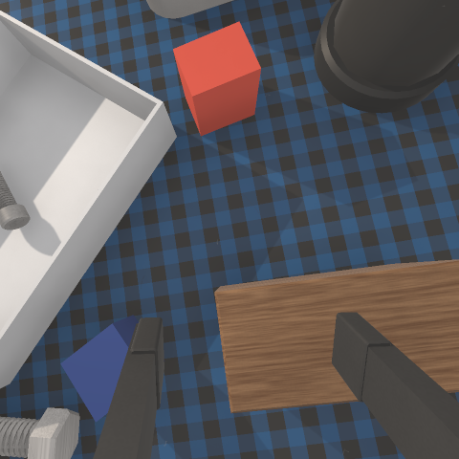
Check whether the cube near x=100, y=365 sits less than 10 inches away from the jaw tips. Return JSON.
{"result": true}

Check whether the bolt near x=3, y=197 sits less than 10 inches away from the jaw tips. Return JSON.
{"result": true}

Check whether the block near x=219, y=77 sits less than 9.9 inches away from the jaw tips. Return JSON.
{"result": true}

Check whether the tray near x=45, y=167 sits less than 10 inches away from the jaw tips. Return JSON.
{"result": true}

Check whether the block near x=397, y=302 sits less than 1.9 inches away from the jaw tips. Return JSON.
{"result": false}

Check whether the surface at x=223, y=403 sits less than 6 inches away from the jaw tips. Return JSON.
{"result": true}

